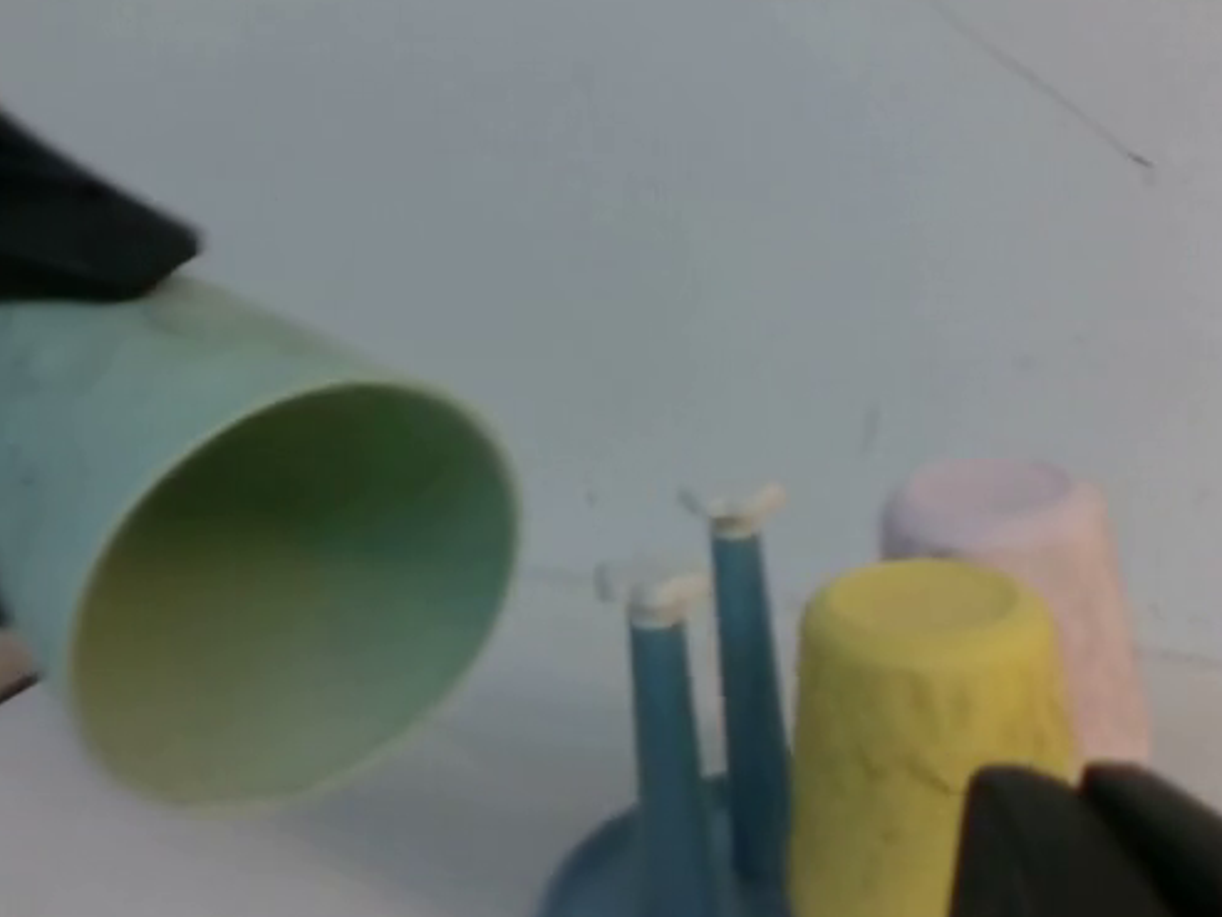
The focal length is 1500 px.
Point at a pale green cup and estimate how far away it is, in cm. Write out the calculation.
Location: (244, 536)
Endpoints: (106, 306), (385, 743)
Size in pixels = √((385 - 106)² + (743 - 306)²) = 518 px
True size ≈ 8.0 cm
Distance = focal length × true size / size in pixels = 1500 × 8.0 / 518 = 23.2 cm
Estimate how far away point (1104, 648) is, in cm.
42.3
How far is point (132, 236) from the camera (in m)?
0.244
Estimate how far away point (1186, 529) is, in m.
0.604
